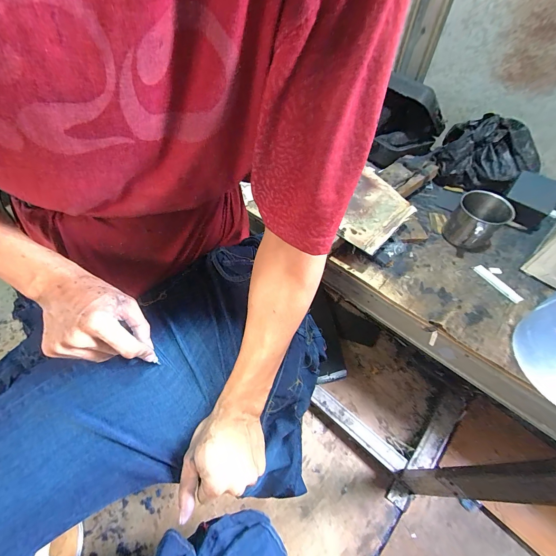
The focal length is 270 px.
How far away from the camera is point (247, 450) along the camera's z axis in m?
0.32

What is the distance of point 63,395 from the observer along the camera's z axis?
312 millimetres

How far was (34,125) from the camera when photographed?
0.579ft

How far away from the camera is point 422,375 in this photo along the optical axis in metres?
1.17

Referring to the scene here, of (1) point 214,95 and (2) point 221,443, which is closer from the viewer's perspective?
(1) point 214,95

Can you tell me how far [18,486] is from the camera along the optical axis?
26.4cm

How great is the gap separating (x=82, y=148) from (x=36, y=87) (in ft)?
0.14

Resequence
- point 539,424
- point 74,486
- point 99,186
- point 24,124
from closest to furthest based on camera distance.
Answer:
point 24,124 → point 99,186 → point 74,486 → point 539,424

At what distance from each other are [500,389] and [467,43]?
2.474 feet

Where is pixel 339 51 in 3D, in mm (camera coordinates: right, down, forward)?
(37, -140, 180)

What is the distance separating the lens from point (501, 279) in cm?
48.4

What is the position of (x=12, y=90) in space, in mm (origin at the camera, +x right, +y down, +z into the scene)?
(-158, -110, 159)

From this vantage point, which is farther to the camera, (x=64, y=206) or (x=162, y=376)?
(x=162, y=376)

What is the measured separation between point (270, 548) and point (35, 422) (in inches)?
27.13

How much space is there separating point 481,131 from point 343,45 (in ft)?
1.89

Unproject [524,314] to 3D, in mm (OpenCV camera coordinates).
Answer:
(375, 59, 442)

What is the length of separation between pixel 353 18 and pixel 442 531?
1.36 meters

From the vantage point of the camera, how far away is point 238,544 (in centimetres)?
64.6

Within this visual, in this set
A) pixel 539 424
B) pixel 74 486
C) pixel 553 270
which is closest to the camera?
pixel 74 486

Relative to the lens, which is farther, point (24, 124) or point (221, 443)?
point (221, 443)

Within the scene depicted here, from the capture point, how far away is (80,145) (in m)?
0.20

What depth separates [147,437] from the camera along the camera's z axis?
0.31 m

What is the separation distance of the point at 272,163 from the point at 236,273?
187 millimetres
